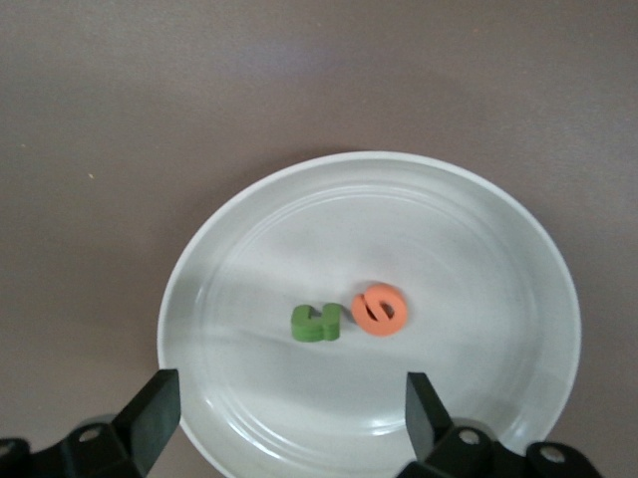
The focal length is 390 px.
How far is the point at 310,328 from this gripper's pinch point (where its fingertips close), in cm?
2.7

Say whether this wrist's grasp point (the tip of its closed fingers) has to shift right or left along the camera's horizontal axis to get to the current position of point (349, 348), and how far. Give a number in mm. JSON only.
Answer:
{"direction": "right", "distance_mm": 26}

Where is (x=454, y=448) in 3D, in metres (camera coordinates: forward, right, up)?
(0.100, 0.035, -0.055)

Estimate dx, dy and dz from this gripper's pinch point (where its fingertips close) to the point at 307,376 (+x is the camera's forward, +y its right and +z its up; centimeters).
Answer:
(4.4, 0.3, -1.4)

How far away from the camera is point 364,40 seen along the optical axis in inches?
6.59

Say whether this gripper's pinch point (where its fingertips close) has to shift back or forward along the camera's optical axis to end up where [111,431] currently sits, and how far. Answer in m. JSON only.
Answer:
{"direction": "back", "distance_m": 0.055}

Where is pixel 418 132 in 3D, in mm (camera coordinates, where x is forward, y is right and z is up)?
(177, 45, 50)

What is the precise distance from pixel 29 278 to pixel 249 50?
0.16 metres

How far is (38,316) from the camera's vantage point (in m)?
0.21

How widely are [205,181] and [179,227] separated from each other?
27mm

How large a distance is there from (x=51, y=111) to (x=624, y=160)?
26.9 cm

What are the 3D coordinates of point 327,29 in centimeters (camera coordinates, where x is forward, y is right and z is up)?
(16.7, 0.3, 9.2)

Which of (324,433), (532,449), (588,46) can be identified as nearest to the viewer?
(532,449)

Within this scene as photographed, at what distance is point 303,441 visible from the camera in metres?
0.22

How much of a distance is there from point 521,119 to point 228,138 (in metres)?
0.14

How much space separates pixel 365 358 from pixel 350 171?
0.10m

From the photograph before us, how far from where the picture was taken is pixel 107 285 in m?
0.20

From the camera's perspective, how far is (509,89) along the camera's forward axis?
0.17 metres

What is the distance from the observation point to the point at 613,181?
0.18 metres

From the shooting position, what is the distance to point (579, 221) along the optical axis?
0.19 meters

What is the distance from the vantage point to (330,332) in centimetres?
18.3

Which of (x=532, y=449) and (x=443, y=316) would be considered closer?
(x=532, y=449)

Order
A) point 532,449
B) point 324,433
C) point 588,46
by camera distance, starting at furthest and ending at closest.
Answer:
point 324,433, point 588,46, point 532,449

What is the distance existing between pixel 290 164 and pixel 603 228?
15.6cm

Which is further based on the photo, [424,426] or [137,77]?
[137,77]

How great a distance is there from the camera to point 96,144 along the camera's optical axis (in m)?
0.18

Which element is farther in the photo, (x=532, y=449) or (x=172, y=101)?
(x=172, y=101)
